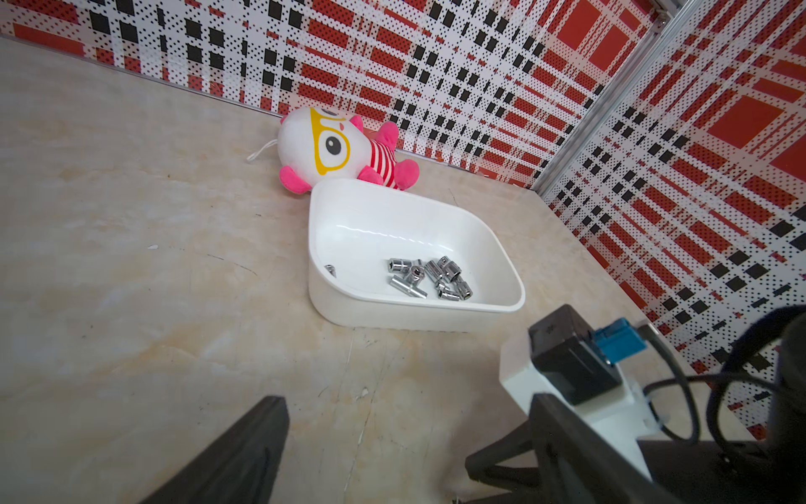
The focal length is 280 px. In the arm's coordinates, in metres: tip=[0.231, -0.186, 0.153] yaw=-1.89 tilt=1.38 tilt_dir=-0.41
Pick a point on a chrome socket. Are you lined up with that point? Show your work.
Chrome socket: pixel (396, 280)
Spot straight below the gripper: below the picture
Offset right in the picture ≈ 0.045 m
Offset up in the picture ≈ 0.196 m
Picture right, in the arm's axes = (cos(yaw), sin(yaw)) = (cos(-1.89), sin(-1.89)) = (-0.314, -0.949)
Picture up, in the arm's axes = (-sin(yaw), cos(yaw)) = (0.949, -0.314)
Move = offset right * picture right + offset up * picture up = 0.045 * (-0.314, -0.949) + 0.196 * (0.949, -0.314) = (0.172, -0.104) m
Goal = tip + move = (0.231, -0.186) + (0.172, -0.104) = (0.403, -0.290) m
Distance to move = sqrt(0.172^2 + (-0.104)^2) = 0.201 m
Lined up (within 0.02 m)? 0.201 >= 0.02, so no
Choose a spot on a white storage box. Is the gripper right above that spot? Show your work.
White storage box: pixel (370, 223)
Spot straight below the gripper: below the picture
Offset right in the picture ≈ 0.002 m
Offset up in the picture ≈ 0.268 m
Picture right, in the arm's axes = (cos(yaw), sin(yaw)) = (cos(-1.89), sin(-1.89)) = (-0.314, -0.949)
Picture up, in the arm's axes = (-sin(yaw), cos(yaw)) = (0.949, -0.314)
Move = offset right * picture right + offset up * picture up = 0.002 * (-0.314, -0.949) + 0.268 * (0.949, -0.314) = (0.254, -0.086) m
Goal = tip + move = (0.231, -0.186) + (0.254, -0.086) = (0.485, -0.272) m
Distance to move = sqrt(0.254^2 + (-0.086)^2) = 0.268 m
Lined up (within 0.02 m)? 0.268 >= 0.02, so no
